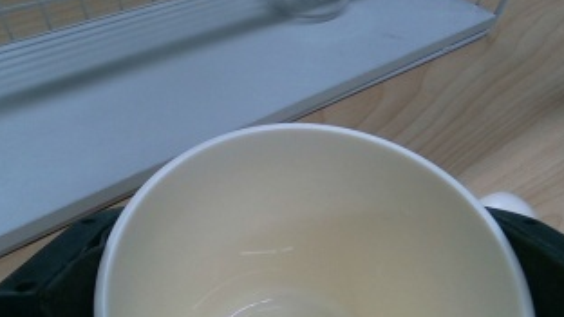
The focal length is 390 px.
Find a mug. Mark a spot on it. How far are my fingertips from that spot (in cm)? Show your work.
Where the fingertips would meet: at (293, 229), depth ≈ 11.4 cm
Mug: at (311, 285), depth ≈ 12.3 cm
Ahead = object depth - fingertip depth = 12.3 - 11.4 = 0.9 cm
Right of the fingertips ≈ 0.7 cm
Down from the fingertips ≈ 1.8 cm
Straight-line distance = sqrt(ahead^2 + right^2 + down^2) = sqrt(0.9^2 + 0.7^2 + 1.8^2) = 2.1 cm
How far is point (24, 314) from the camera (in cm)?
6.2
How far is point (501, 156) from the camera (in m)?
0.228
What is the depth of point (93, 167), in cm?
19.1
